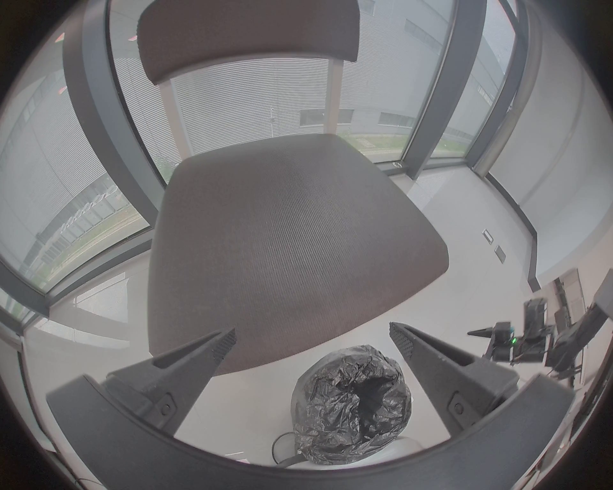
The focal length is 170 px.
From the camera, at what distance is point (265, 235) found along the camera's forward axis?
0.175 m

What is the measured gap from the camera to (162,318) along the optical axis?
0.120m

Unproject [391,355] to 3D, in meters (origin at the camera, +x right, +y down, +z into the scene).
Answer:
(0.304, 0.393, 0.477)

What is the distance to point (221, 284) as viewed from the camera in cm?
14.5

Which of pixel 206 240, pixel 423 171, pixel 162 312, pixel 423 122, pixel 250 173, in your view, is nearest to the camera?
pixel 162 312

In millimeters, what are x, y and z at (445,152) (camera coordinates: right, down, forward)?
(1377, -908, 1186)

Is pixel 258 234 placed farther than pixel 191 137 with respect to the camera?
No

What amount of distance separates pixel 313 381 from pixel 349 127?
95.1 centimetres

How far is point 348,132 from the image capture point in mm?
707

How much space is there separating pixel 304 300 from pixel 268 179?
175 mm

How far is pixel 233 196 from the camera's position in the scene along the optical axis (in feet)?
0.673

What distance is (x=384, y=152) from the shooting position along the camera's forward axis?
91.8 cm

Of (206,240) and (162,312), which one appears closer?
(162,312)

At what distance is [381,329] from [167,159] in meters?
0.982

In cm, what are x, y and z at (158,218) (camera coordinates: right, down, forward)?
(-20.8, -3.8, 18.4)

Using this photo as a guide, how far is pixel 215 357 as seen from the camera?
0.068 meters

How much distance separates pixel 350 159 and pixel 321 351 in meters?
0.545

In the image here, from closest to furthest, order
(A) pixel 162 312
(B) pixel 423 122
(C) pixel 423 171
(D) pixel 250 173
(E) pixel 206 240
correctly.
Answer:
(A) pixel 162 312
(E) pixel 206 240
(D) pixel 250 173
(B) pixel 423 122
(C) pixel 423 171

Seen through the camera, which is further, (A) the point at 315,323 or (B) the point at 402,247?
(B) the point at 402,247

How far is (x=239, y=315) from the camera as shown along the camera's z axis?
133mm

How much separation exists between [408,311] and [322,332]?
0.609 m

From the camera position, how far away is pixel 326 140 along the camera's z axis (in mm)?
313

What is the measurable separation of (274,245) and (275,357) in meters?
0.104
